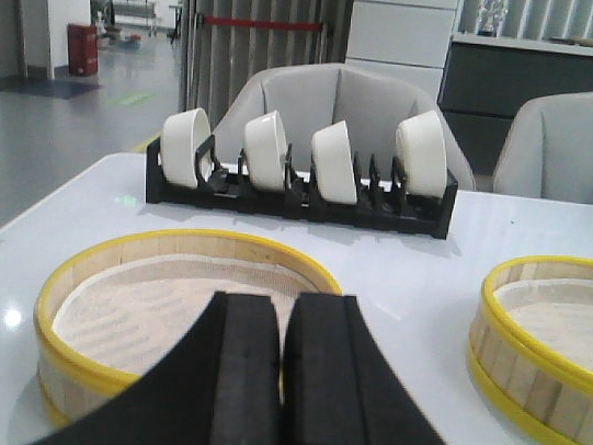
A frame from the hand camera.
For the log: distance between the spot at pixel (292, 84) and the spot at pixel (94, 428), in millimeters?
989 millimeters

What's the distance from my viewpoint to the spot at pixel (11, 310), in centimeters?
46.2 centimeters

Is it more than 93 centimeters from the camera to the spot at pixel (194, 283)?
no

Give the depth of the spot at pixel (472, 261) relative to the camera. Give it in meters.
0.653 meters

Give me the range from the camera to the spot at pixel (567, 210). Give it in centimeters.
86.8 centimeters

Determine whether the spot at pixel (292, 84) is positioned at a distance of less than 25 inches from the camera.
no

